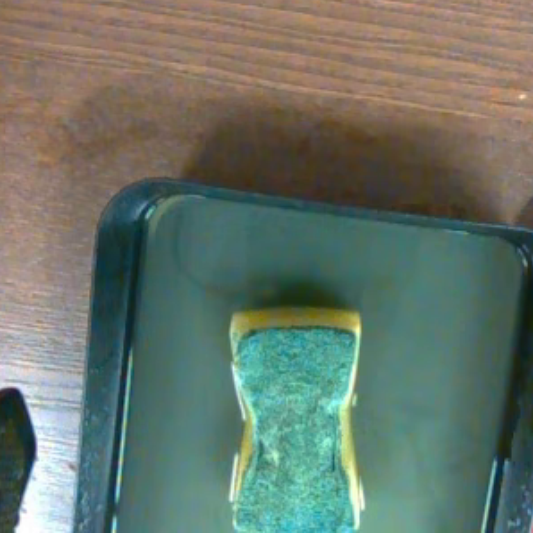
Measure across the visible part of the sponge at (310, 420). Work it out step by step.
Actual size ~ 4.6 cm
Endpoints: (244, 420), (349, 420)
Size in pixels = 349 - 244 = 105 px
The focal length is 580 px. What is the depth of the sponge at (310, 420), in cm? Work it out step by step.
Distance = focal length * actual size / size in pixels = 580 * 4.6 / 105 = 25.4 cm
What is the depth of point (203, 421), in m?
0.271
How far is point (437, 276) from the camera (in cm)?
26.3
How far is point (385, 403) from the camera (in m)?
0.269
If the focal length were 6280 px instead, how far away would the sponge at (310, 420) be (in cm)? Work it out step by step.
Distance = focal length * actual size / size in pixels = 6280 * 4.6 / 105 = 275.1 cm
